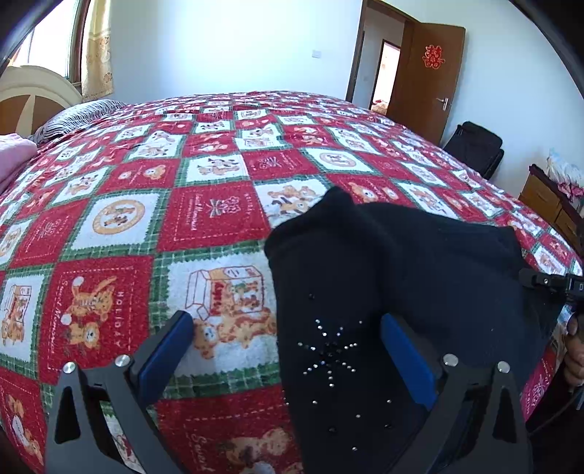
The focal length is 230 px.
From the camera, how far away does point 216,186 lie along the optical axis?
21.5 cm

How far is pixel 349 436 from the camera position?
0.225ft

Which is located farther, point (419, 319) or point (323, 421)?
point (419, 319)

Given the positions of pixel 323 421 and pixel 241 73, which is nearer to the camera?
pixel 323 421

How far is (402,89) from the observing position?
6.653ft

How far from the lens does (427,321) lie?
9.9 centimetres

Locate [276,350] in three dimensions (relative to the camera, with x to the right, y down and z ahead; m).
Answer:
(-0.005, 0.053, 0.108)

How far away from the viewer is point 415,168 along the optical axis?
14.08 inches

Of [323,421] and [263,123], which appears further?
[263,123]

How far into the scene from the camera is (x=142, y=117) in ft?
1.542

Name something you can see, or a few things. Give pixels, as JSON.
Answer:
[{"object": "open brown door", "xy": [427, 80]}, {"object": "black bag", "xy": [475, 146]}]

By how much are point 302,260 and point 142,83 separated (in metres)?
2.464

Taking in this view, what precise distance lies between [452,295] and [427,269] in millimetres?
25

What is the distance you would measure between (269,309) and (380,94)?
4.891m

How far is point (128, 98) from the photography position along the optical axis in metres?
1.411

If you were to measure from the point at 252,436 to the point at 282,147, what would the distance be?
346mm

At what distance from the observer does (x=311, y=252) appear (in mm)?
115

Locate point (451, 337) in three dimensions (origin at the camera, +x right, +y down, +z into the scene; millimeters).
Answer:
(96, 51, 95)
